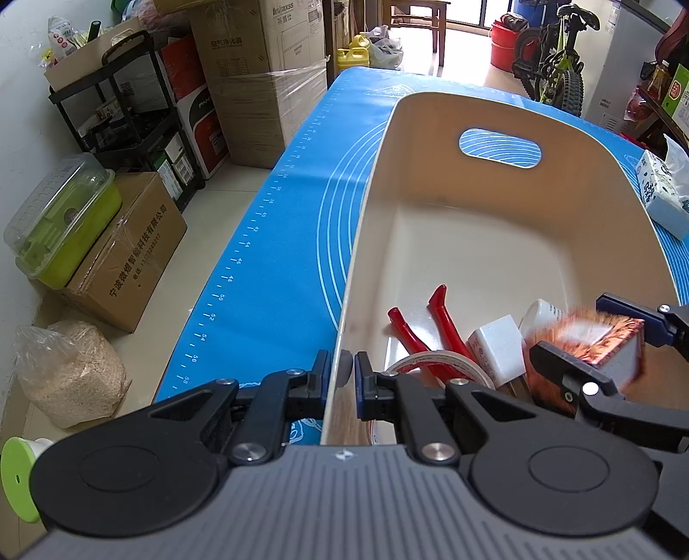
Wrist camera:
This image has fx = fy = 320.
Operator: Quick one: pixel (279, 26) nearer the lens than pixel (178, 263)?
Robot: Yes
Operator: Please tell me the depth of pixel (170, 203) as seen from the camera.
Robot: 810 millimeters.
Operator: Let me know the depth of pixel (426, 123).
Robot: Around 243 millimeters.
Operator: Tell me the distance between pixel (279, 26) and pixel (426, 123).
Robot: It comes to 712 millimeters.
